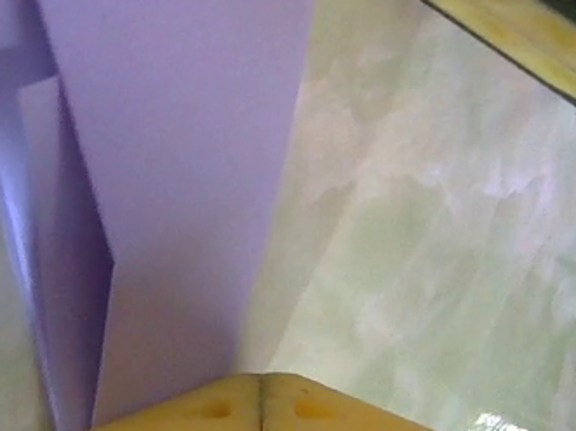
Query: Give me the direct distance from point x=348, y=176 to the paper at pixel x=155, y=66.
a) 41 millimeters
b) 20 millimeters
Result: a
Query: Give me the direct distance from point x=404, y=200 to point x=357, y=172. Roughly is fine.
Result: 16 millimeters
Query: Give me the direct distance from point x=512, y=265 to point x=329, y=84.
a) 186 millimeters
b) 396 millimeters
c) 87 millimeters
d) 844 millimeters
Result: c
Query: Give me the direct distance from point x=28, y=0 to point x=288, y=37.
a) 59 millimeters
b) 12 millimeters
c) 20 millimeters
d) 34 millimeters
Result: d
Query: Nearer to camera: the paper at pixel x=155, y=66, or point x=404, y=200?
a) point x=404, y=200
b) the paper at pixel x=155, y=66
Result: b
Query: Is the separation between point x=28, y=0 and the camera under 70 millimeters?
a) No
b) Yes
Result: b
